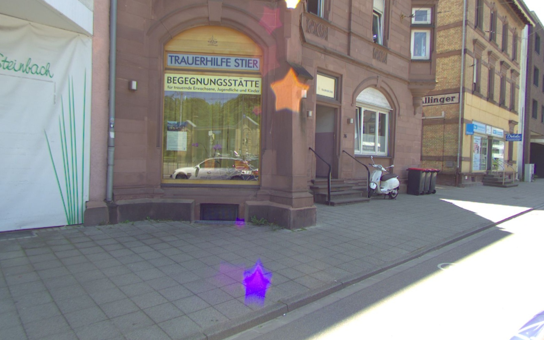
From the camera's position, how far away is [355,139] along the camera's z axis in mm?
12137

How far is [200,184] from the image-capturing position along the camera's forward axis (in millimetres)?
7252

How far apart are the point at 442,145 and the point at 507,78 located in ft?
33.1

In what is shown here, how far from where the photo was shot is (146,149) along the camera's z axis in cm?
683

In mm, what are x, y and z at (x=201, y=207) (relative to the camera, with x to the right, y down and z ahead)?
(-1478, 739, 7103)

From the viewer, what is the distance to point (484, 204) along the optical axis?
40.6 ft

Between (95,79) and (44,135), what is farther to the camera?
(95,79)

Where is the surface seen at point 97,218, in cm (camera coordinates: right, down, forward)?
(-312, 83, 598)

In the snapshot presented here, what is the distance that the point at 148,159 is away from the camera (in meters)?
6.85

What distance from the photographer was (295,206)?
6791 mm

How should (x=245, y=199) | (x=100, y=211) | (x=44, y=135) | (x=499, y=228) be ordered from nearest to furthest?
(x=44, y=135), (x=100, y=211), (x=245, y=199), (x=499, y=228)

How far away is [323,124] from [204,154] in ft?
18.1

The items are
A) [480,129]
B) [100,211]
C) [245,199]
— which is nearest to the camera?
[100,211]

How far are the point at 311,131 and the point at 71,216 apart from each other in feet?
22.4

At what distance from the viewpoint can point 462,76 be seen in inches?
801

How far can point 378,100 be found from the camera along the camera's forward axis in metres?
13.5

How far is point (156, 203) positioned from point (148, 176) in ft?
1.91

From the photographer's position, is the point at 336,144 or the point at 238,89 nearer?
the point at 238,89

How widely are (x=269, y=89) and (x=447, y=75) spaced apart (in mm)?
17433

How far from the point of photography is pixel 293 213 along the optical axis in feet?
22.1

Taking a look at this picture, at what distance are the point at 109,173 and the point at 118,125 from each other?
0.91 m

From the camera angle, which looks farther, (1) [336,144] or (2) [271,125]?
(1) [336,144]

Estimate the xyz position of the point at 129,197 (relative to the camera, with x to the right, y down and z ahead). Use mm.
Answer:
(-2741, 516, 6490)
